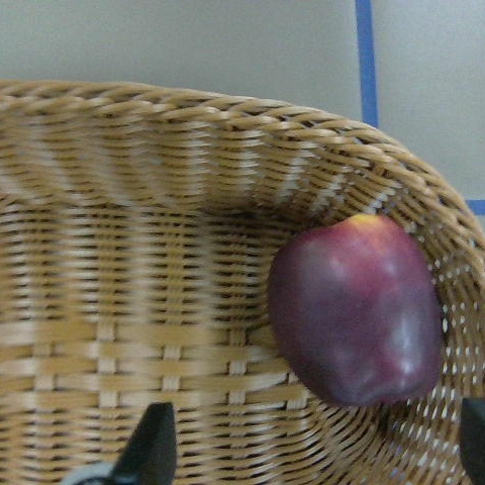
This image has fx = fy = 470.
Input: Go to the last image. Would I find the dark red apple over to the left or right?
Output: Right
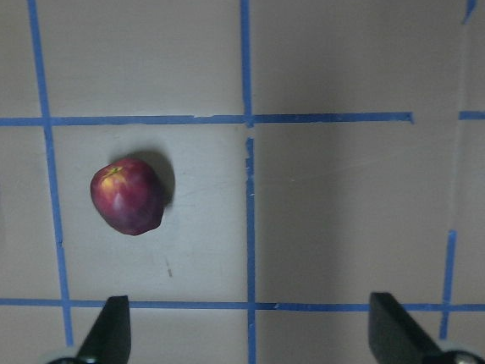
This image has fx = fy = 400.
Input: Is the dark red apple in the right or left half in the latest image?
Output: Left
